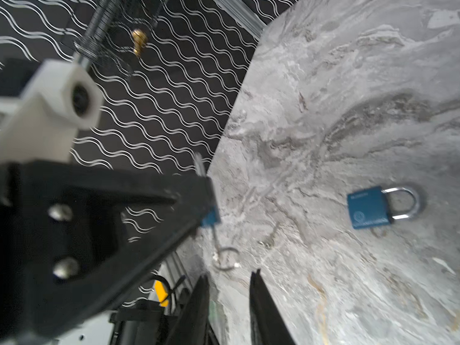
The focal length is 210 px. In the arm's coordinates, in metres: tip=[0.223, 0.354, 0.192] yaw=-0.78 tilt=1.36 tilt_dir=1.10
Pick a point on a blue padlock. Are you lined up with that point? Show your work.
Blue padlock: at (370, 212)
Where the gripper would land if lowered vertically: (399, 321)
Error right in the picture ~ 0.022 m (measured parallel to the ground, though from here the point appears left of the landing spot)
Error up in the picture ~ 0.083 m
Picture right, in the arm's axes = (cos(yaw), sin(yaw)) = (cos(-0.78), sin(-0.78)) = (0.711, -0.703)
Picture up, in the arm's axes = (-sin(yaw), cos(yaw)) = (0.703, 0.711)
Move = error right * picture right + error up * picture up = 0.022 * (0.711, -0.703) + 0.083 * (0.703, 0.711) = (0.074, 0.044) m
New position = tip + move = (0.223, 0.354) + (0.074, 0.044) = (0.297, 0.398) m
Length of the move = sqrt(0.074**2 + 0.044**2) = 0.086 m
Lined up (within 0.02 m)? 0.086 >= 0.02, so no
